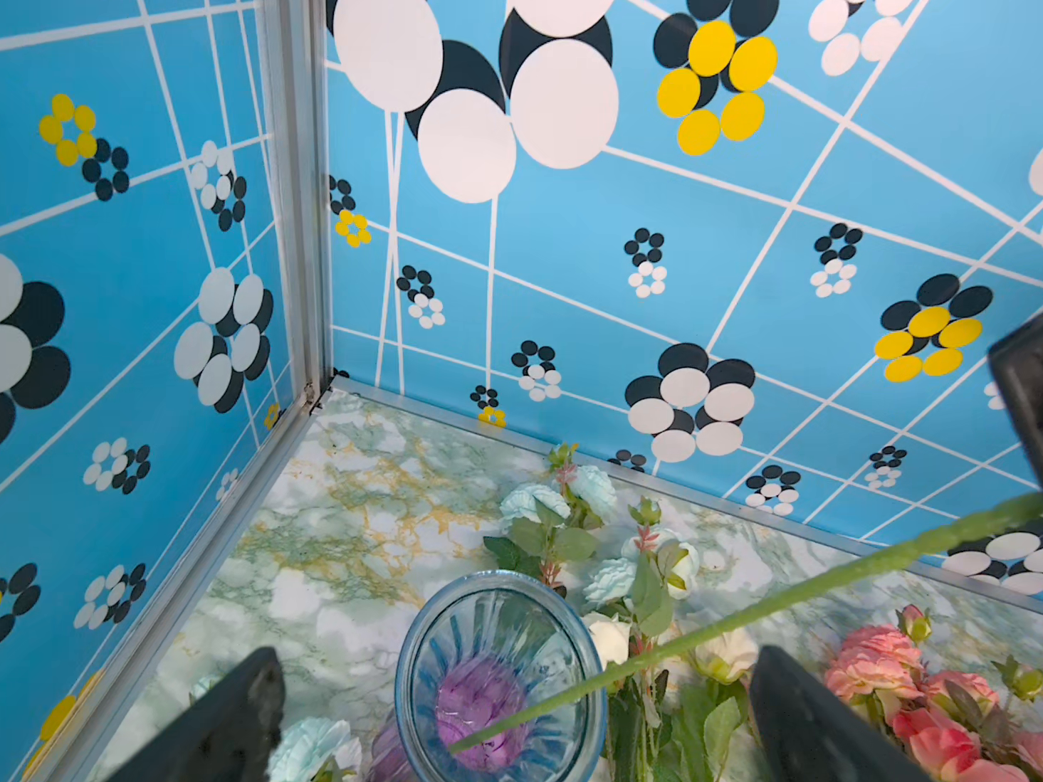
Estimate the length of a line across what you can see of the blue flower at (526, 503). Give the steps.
Actual size ~ 7.0 cm
Edges: (501, 503), (567, 503)
Size in pixels = 567 - 501 = 66 px
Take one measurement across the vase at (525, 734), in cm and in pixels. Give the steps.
Actual size ~ 9.4 cm
Edges: (394, 696), (598, 756)
Size in pixels = sqrt((598 - 394)**2 + (756 - 696)**2) = 213 px
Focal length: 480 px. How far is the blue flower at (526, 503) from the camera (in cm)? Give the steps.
Depth = focal length * actual size / size in pixels = 480 * 7.0 / 66 = 50.9 cm
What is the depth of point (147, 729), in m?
0.347
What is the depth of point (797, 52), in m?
0.360
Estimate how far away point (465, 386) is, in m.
0.627
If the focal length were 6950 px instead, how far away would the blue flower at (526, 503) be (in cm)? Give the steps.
Depth = focal length * actual size / size in pixels = 6950 * 7.0 / 66 = 737.1 cm
